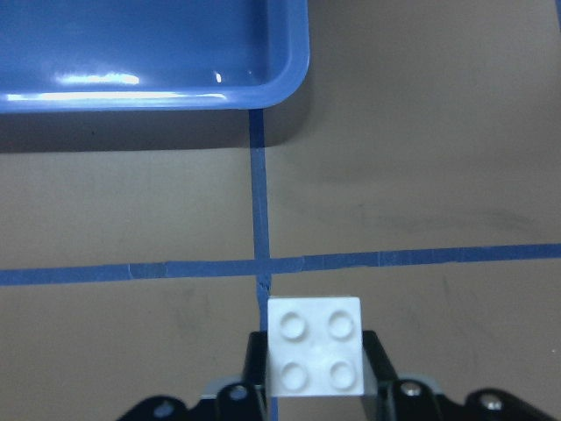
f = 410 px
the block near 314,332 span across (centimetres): 3.2
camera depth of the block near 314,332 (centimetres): 14.0
